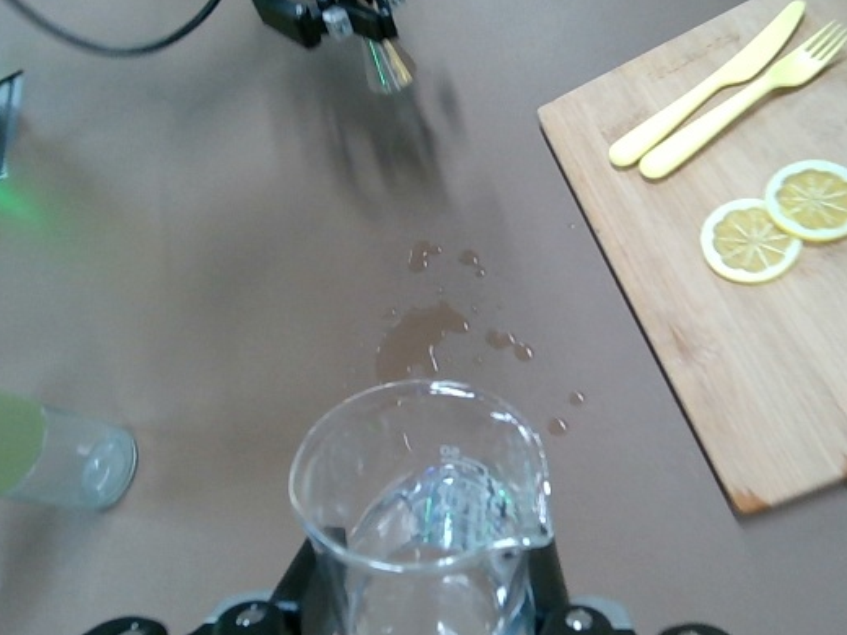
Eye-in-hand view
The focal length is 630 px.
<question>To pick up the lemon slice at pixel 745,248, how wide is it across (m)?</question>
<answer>0.058 m.</answer>
